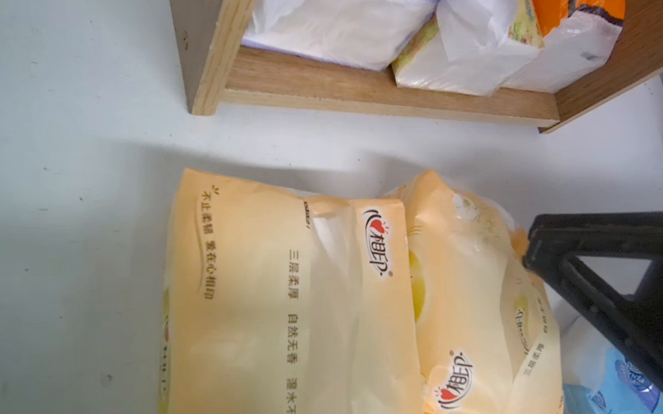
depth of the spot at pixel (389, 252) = 6 in.
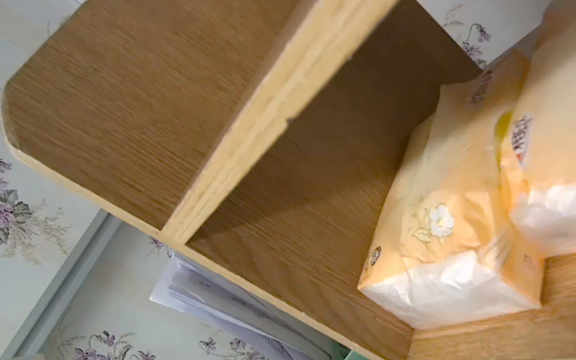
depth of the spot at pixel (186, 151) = 9 in.
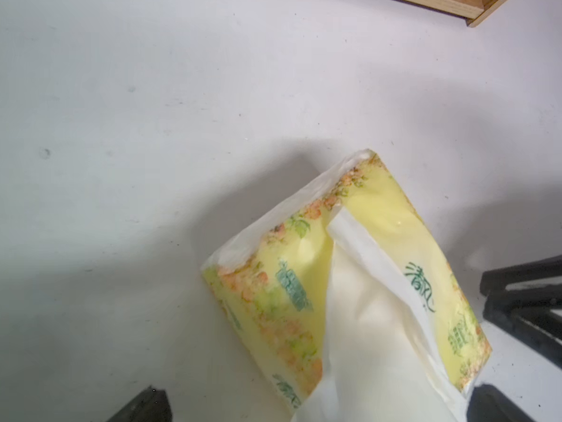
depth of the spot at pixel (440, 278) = 6 in.
